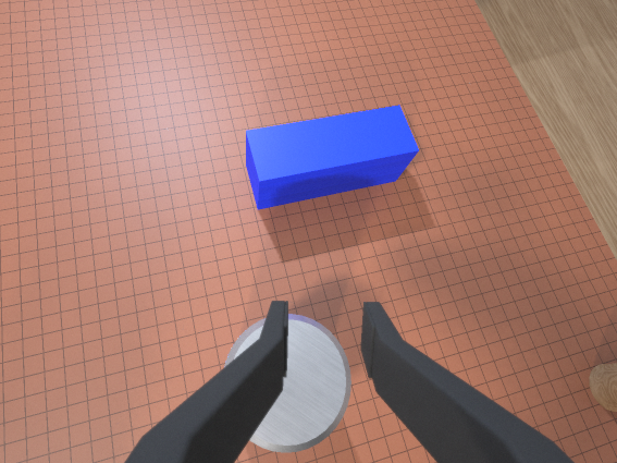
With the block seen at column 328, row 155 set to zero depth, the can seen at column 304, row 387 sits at -11.5 cm.
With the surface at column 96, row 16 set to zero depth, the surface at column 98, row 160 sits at -5.7 cm.
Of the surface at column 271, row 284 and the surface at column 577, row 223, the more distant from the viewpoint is the surface at column 577, row 223.
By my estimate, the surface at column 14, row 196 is 34.1 cm from the camera.
